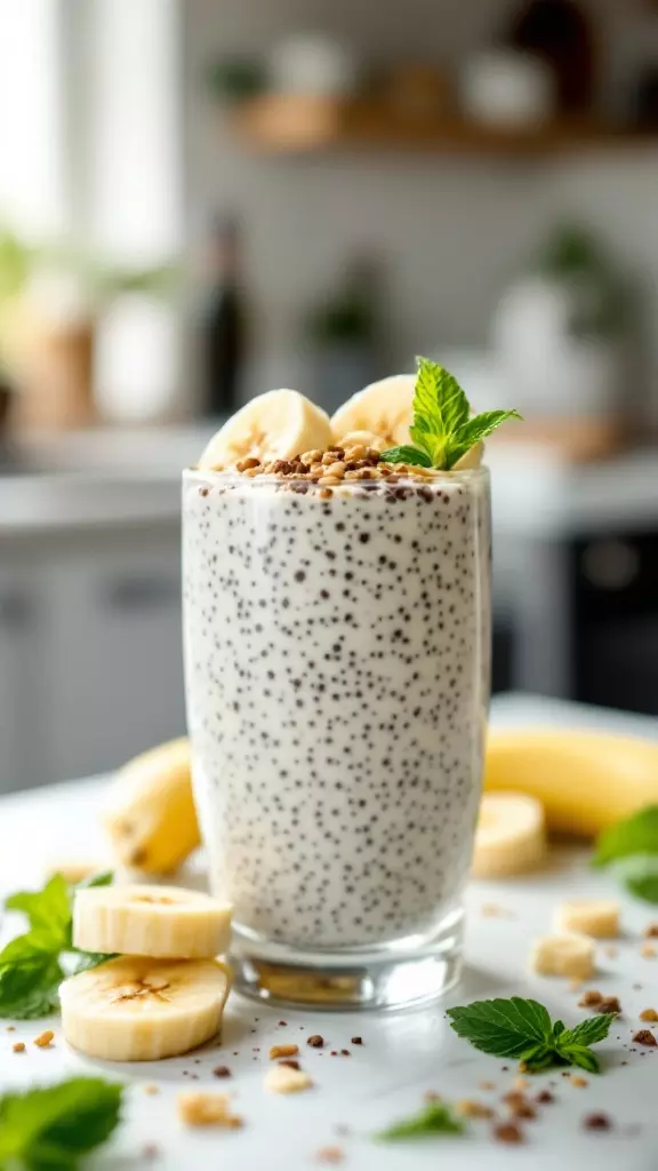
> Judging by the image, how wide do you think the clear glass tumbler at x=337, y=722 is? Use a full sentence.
Width-wise, the clear glass tumbler at x=337, y=722 comes in at 7.1 cm.
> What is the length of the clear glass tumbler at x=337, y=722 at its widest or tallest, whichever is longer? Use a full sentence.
At its longest, the clear glass tumbler at x=337, y=722 measures roughly 12.8 cm.
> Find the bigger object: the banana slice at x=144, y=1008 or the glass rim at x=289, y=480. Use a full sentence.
Of the banana slice at x=144, y=1008 and the glass rim at x=289, y=480, the bigger one in real life is the glass rim.
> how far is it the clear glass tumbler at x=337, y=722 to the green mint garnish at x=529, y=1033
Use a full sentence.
The real-world distance between the clear glass tumbler at x=337, y=722 and the green mint garnish at x=529, y=1033 is approximately 8.7 cm.
